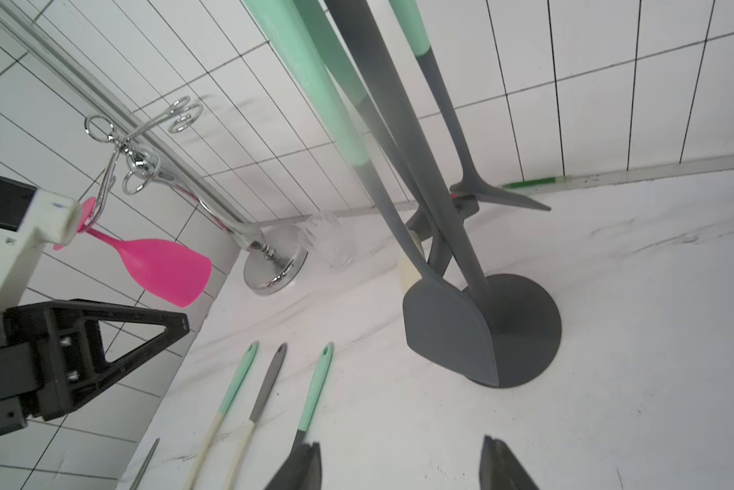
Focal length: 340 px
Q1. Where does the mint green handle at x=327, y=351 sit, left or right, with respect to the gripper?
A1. Easy: left.

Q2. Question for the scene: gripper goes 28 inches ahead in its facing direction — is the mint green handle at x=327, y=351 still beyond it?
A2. No

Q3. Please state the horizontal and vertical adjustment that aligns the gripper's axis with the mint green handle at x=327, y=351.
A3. Move 4.3 inches to the left and 10.0 inches down.

